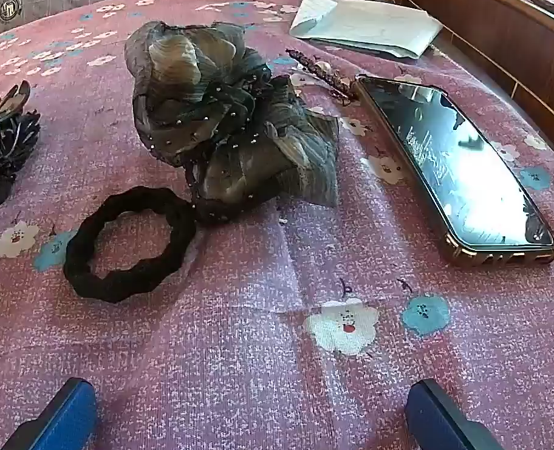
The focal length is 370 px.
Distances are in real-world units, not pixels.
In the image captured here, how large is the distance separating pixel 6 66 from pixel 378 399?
1.622 feet

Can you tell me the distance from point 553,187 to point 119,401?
0.258 metres

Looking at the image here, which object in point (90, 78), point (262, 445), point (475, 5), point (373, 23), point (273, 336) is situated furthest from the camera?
point (475, 5)

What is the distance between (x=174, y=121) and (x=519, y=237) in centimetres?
16.0

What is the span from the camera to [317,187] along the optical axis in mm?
137

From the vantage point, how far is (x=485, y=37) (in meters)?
0.465

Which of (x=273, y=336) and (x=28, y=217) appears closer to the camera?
(x=273, y=336)

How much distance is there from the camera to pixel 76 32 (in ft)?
1.287

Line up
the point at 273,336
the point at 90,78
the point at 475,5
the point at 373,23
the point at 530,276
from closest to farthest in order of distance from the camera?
the point at 273,336
the point at 530,276
the point at 90,78
the point at 373,23
the point at 475,5

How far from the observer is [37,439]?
0.063 m

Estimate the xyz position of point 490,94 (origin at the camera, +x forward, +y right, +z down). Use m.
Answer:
(0.260, 0.177, -0.113)

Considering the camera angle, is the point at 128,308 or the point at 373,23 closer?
the point at 128,308

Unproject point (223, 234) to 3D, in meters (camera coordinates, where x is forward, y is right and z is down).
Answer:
(0.150, -0.022, 0.004)

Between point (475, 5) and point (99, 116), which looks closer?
point (99, 116)

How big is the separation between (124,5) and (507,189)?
0.545 metres

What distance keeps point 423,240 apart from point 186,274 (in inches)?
4.00

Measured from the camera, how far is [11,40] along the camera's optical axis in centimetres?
42.4

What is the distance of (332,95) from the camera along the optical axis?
24.5 cm

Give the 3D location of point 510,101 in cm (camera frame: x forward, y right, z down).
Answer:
(27.6, 21.0, -11.8)

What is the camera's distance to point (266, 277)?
0.138 metres

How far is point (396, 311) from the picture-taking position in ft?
0.428

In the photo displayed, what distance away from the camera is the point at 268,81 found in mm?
163

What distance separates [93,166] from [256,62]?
10.1cm
